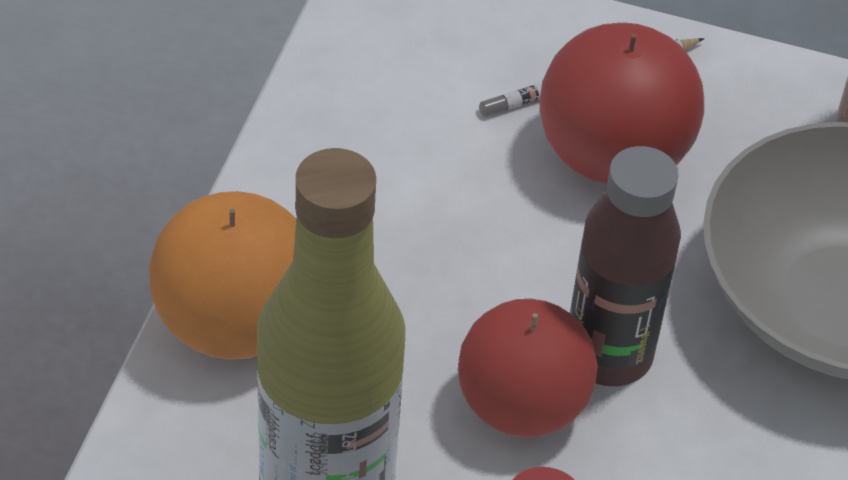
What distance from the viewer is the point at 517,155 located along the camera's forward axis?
3.659 feet

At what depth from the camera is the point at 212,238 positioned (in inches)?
38.41

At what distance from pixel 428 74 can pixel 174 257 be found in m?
0.228

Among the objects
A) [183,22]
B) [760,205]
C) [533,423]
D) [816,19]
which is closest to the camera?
[533,423]

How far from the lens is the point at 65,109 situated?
2.037 m

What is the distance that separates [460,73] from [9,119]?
96.7 cm

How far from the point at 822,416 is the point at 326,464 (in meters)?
0.267

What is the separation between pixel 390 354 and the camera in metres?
0.850

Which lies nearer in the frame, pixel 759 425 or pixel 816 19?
pixel 759 425

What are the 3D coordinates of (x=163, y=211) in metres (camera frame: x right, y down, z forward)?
(-0.239, -0.026, 1.963)

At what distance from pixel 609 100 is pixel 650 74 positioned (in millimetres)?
24

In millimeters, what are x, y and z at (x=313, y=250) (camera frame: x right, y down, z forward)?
(-42, 4, 804)

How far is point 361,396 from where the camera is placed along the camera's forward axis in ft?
2.794

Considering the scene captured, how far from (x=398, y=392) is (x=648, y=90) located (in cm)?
25.0

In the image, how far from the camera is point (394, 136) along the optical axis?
1119mm

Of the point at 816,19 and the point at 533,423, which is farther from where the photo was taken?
the point at 816,19

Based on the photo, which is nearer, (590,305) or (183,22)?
(590,305)

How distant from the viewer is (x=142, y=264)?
1.922 meters

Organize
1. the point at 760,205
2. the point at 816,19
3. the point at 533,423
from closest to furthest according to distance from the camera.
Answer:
the point at 533,423 < the point at 760,205 < the point at 816,19

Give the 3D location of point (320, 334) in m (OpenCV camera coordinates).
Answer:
(-0.040, 0.037, 0.831)

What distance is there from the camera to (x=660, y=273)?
96.3 cm

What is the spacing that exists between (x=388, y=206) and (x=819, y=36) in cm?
49.3

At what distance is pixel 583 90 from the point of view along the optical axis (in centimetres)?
105.5
